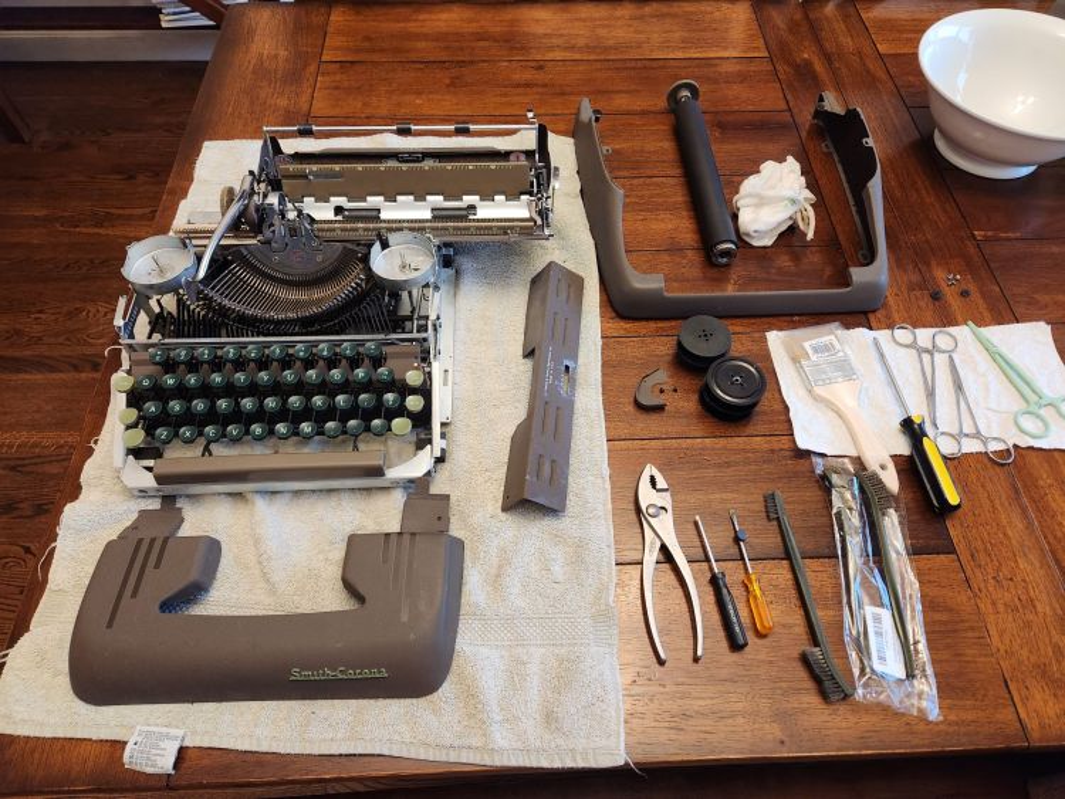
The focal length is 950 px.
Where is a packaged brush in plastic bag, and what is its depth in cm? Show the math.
Location: (879, 591)
Opposite edges: (848, 460), (908, 713)
Size in the image = √((908 − 848)² + (713 − 460)²) = 260 px
Physical size ≈ 20.3 cm
Depth = focal length × physical size ÷ size in the image = 950 × 20.3 ÷ 260 = 74.2 cm
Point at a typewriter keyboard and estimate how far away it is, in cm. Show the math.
Location: (273, 392)
Opposite edges: (125, 400), (429, 383)
Size in the image = √((429 − 125)² + (400 − 383)²) = 304 px
Physical size ≈ 25.7 cm
Depth = focal length × physical size ÷ size in the image = 950 × 25.7 ÷ 304 = 80.3 cm
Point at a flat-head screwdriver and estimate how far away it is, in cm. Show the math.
Location: (723, 596)
Opposite edges: (696, 517), (740, 647)
Size in the image = √((740 − 696)² + (647 − 517)²) = 137 px
Physical size ≈ 10.6 cm
Depth = focal length × physical size ÷ size in the image = 950 × 10.6 ÷ 137 = 73.5 cm
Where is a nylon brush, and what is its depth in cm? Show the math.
Location: (810, 609)
Opposite edges: (773, 491), (837, 701)
Size in the image = √((837 − 773)² + (701 − 491)²) = 220 px
Physical size ≈ 16.4 cm
Depth = focal length × physical size ÷ size in the image = 950 × 16.4 ÷ 220 = 70.8 cm
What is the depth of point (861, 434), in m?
0.804
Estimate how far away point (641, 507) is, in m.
0.778
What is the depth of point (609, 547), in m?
0.766
